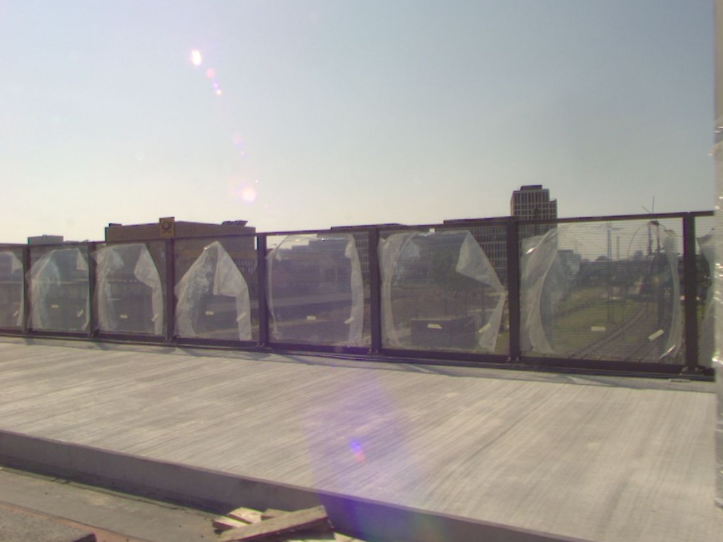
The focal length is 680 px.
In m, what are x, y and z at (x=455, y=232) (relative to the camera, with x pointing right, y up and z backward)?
(1.27, 0.51, -9.51)

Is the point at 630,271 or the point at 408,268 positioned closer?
the point at 630,271

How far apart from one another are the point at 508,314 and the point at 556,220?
1.32m

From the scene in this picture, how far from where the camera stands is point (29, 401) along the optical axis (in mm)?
6931

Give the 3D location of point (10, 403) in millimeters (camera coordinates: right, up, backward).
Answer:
(-3757, -1359, -6893)

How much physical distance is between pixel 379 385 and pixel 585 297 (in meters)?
2.89

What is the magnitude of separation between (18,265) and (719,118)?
13326mm

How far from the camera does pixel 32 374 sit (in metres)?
8.64

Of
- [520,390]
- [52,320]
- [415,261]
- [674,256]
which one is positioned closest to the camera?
[520,390]

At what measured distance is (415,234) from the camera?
9.70 metres

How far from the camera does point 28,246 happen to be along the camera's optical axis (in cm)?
1348

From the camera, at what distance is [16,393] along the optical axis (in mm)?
7445

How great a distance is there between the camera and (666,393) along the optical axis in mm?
7211

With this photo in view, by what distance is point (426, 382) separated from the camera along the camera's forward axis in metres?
7.93

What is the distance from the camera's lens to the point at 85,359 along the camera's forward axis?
979cm

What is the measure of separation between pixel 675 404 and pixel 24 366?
8.19 m

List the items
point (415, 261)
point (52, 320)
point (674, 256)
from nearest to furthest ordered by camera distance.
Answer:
point (674, 256) < point (415, 261) < point (52, 320)

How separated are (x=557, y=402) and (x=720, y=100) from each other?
3.58 meters

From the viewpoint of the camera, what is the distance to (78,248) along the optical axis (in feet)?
42.1

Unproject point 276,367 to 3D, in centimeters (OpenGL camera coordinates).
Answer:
(-116, -125, -906)

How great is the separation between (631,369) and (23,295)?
37.6 feet

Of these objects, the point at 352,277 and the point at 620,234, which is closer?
the point at 620,234

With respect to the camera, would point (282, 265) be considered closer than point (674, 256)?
No
